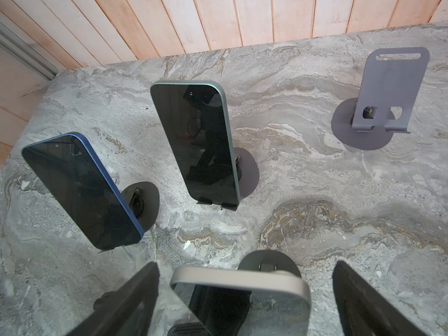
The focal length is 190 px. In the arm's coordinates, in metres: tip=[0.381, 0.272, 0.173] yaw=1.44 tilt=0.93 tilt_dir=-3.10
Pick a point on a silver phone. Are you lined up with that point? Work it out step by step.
Silver phone: pixel (239, 283)
Spot straight below the gripper: (248, 272)
Offset right in the image: about -0.003 m
Offset up in the image: about -0.003 m
Image right, in the arm's axes = (cos(yaw), sin(yaw)) = (cos(1.44), sin(1.44)) = (0.130, 0.991)
Image up, in the arm's axes = (-sin(yaw), cos(yaw)) = (-0.991, 0.130)
Move = offset right * image right + offset up * image up = -0.003 * (0.130, 0.991) + (-0.003) * (-0.991, 0.130) = (0.003, -0.003) m
New position = tip + move = (0.381, 0.272) + (0.003, -0.003) = (0.384, 0.269) m
Distance to move = sqrt(0.003^2 + (-0.003)^2) = 0.004 m
Lined up (within 0.02 m)? 0.004 < 0.02, so yes
